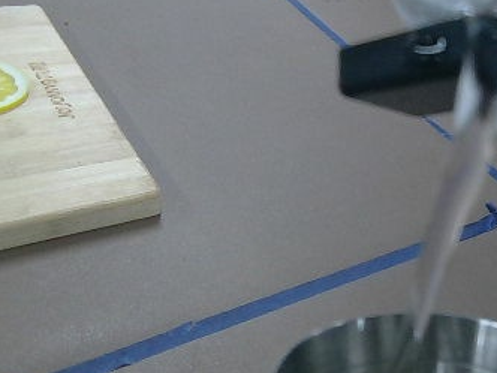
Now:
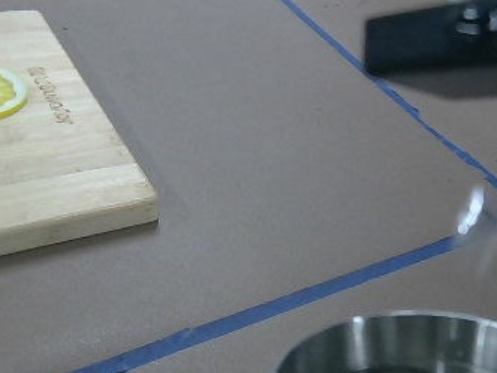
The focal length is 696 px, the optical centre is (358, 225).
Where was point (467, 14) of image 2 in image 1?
moved
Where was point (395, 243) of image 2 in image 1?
[398, 237]
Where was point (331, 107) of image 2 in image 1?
[333, 101]
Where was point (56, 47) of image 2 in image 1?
[57, 41]
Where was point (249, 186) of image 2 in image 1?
[251, 180]
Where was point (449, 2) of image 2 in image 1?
moved
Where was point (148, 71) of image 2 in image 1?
[150, 65]
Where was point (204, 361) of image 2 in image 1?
[207, 355]
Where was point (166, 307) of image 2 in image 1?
[169, 301]
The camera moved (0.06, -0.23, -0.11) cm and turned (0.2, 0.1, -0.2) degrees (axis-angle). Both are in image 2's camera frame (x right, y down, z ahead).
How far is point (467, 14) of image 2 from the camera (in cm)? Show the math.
Same point in image 1: it moved, so can't triangulate
Estimated depth ≈ 9.2 cm
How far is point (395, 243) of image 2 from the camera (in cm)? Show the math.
Same point in image 1: (398, 237)
Lens distortion: small
Without the rotation = (398, 237) rotated by (-0.2, -0.1, 0.2) degrees = (397, 240)
Disparity in y = 240 - 243 = -3 px, too small to triangulate
Estimated depth ≈ 43.3 cm
